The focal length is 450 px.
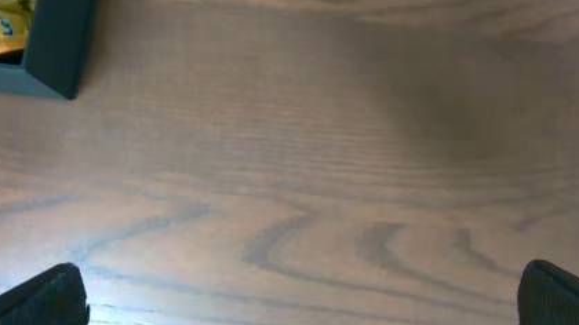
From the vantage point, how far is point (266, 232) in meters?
0.368

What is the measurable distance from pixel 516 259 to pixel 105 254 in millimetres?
338

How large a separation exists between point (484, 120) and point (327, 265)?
19.0cm

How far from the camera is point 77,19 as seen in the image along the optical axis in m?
0.354

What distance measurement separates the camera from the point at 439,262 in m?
0.376

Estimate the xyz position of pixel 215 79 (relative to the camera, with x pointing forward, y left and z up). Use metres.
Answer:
(0.381, 0.063, 0.072)

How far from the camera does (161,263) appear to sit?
35.8cm

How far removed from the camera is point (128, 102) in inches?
14.68

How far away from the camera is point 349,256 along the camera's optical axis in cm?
37.1

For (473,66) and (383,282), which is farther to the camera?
(473,66)

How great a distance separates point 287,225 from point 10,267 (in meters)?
0.215

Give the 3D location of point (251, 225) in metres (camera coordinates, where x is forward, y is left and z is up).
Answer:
(0.367, 0.030, -0.050)

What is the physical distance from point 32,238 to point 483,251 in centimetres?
36.5

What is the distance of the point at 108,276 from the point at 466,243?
292 millimetres

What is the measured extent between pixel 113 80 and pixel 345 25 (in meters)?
0.208

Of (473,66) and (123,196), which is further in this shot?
(473,66)

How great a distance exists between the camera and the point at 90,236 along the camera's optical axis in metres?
0.356

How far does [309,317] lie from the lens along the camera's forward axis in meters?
0.362

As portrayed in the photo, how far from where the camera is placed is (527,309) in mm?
92

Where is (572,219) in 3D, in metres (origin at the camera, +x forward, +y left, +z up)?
(0.391, -0.249, -0.050)
